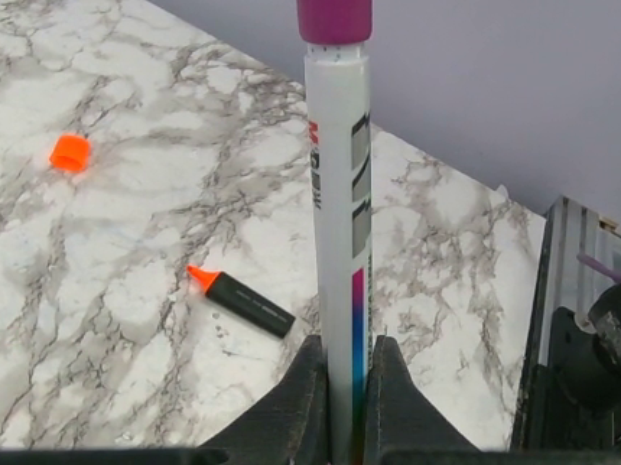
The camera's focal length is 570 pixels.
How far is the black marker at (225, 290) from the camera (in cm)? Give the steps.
Physical size ≈ 9.7 cm
Opposite edges: (188, 269), (290, 327)
Size in pixels = √((290 - 188)² + (327 - 269)²) = 117 px
Depth = focal length × physical size / size in pixels = 570 × 9.7 / 117 = 47.3 cm
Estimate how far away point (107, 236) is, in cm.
47.0
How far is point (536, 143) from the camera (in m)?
0.737
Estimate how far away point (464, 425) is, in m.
0.487
